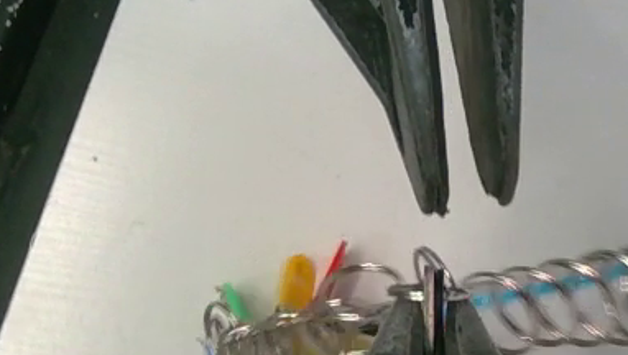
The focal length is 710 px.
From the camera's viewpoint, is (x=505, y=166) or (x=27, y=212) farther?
(x=27, y=212)

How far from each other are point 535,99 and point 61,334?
0.249 m

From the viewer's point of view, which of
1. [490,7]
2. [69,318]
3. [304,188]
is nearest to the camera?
[490,7]

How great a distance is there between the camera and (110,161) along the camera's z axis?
34.0 cm

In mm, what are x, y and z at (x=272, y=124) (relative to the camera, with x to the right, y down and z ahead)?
(-18, -25, 351)

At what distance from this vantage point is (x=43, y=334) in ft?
1.023

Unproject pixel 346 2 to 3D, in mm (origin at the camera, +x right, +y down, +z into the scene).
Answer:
(8, -40, 167)

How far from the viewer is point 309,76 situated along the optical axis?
361 mm

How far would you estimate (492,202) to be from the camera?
341 mm

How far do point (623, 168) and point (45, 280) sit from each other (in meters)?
0.279

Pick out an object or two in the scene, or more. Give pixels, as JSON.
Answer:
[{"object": "small split ring", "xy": [429, 270]}]

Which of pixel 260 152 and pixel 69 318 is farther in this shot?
pixel 260 152

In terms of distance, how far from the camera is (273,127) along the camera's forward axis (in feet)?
1.147

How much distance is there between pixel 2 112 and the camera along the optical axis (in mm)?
360

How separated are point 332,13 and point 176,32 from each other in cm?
21.0

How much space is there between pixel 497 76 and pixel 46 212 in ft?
0.827

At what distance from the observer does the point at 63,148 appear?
355 millimetres

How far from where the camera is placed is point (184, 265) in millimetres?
324
